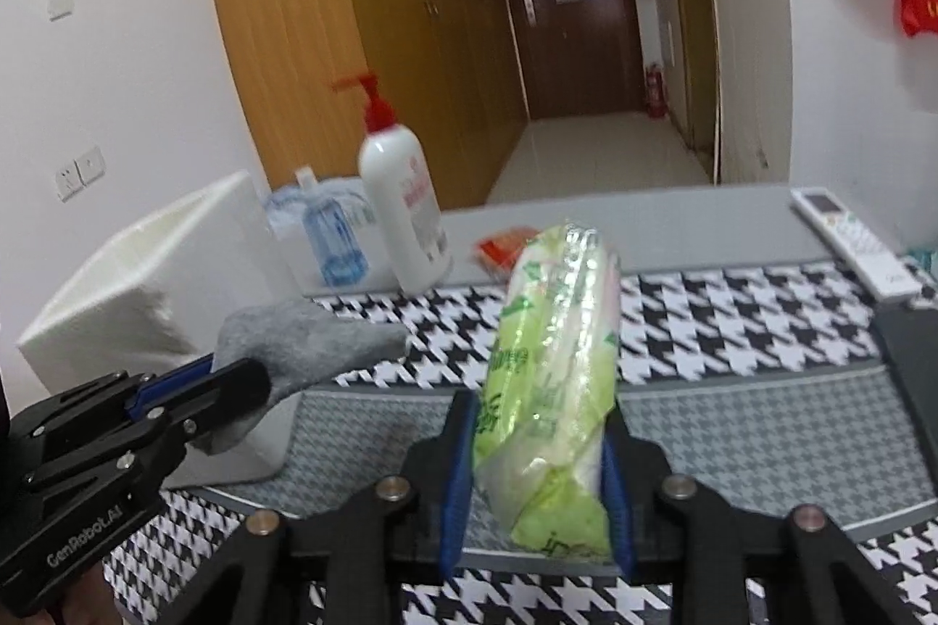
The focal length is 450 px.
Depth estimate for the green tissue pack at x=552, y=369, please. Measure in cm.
That's 10.2 cm.
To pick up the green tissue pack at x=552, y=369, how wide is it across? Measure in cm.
Somewhere near 3.3 cm.
